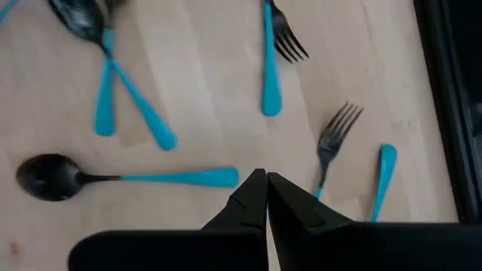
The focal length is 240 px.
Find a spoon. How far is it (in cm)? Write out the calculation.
Location: (53, 179)
Opposite edges: (16, 177), (238, 177)
Span in pixels = 238 - 16 = 222 px
Physical span ≈ 19.5 cm
Distance from the camera = focal length * physical span / span in pixels = 240 * 19.5 / 222 = 21.1 cm
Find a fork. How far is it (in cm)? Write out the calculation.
Location: (335, 132)
Opposite edges: (318, 142), (338, 152)
Span in pixels = sqrt((338 - 318)^2 + (152 - 142)^2) = 22 px
Physical span ≈ 2.5 cm
Distance from the camera = focal length * physical span / span in pixels = 240 * 2.5 / 22 = 27.3 cm
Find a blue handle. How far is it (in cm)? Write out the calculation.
Location: (164, 136)
Opposite edges: (113, 67), (173, 148)
Span in pixels = sqrt((173 - 113)^2 + (148 - 67)^2) = 101 px
Physical span ≈ 9.3 cm
Distance from the camera = focal length * physical span / span in pixels = 240 * 9.3 / 101 = 22.1 cm
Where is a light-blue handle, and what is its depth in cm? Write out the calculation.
Location: (221, 178)
Opposite edges: (122, 178), (239, 178)
Span in pixels = 239 - 122 = 117 px
Physical span ≈ 11.2 cm
Distance from the camera = focal length * physical span / span in pixels = 240 * 11.2 / 117 = 23.0 cm
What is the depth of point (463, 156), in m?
0.281
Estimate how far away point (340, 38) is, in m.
0.263
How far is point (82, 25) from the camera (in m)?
0.206
